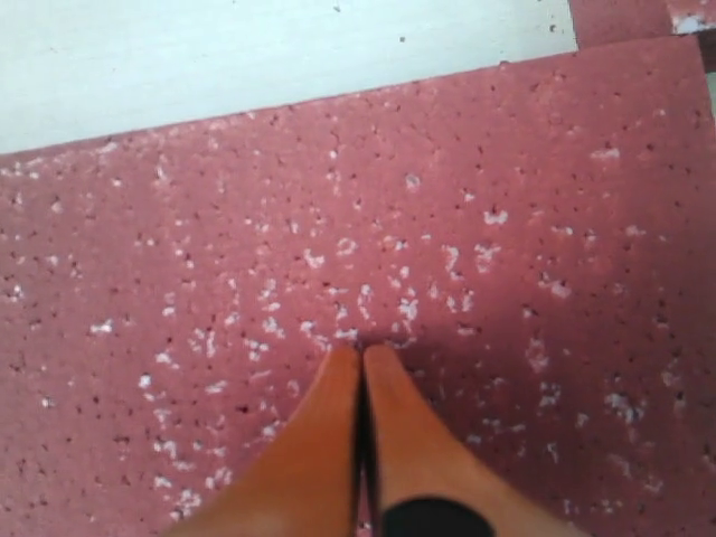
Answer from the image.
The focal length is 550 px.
Compute the depth of the spot at pixel [515, 44] in camera coordinates. Reply in plain English.
The camera sees the spot at pixel [515, 44] at a depth of 17.3 cm.

Say the depth of the spot at pixel [312, 414]. Reply in plain English.
Relative to the camera, the spot at pixel [312, 414] sits at a depth of 8.7 cm.

Estimate depth: the spot at pixel [253, 212]. Reply in plain English.
Along the camera's viewing axis, the spot at pixel [253, 212] is 12.4 cm out.

How far away from the viewer does the spot at pixel [147, 410] sit? Reply in plain English.
By my estimate, the spot at pixel [147, 410] is 12.6 cm from the camera.

Estimate the camera's range to the spot at pixel [333, 191]. Reply in plain English.
The spot at pixel [333, 191] sits 12.4 cm from the camera.

